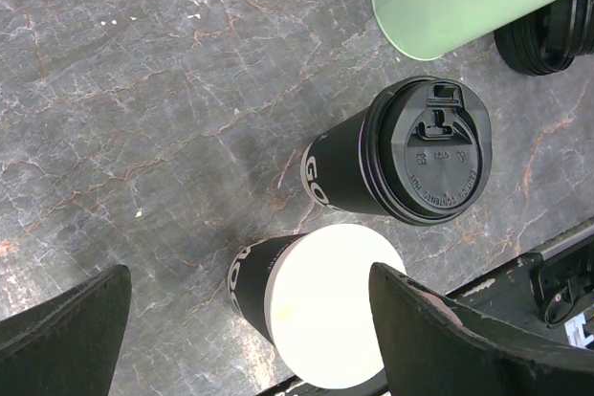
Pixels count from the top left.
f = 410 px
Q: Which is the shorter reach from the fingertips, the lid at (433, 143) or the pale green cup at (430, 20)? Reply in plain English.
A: Between the lid at (433, 143) and the pale green cup at (430, 20), the closer to the fingers is the lid.
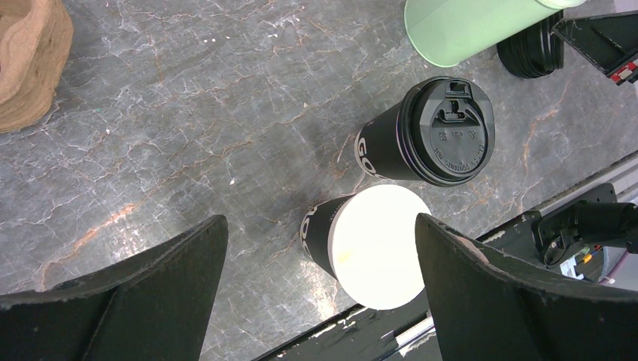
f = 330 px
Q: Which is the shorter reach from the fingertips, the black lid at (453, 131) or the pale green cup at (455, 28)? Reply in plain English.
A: Between the black lid at (453, 131) and the pale green cup at (455, 28), the closer to the fingers is the black lid.
